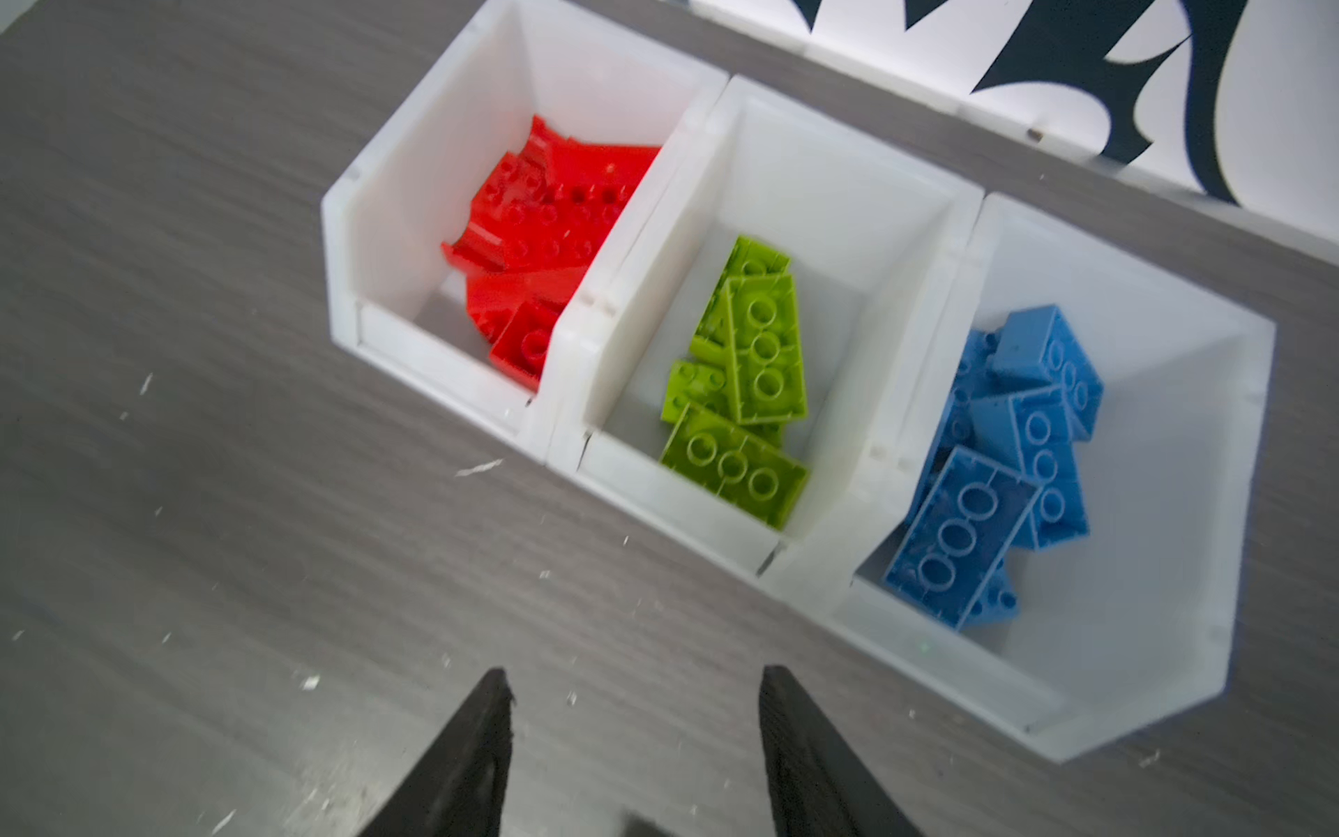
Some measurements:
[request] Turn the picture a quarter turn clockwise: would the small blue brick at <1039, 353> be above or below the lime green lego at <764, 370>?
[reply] below
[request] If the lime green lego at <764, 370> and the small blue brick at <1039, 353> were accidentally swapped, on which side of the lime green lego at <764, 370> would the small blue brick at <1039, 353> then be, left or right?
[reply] left
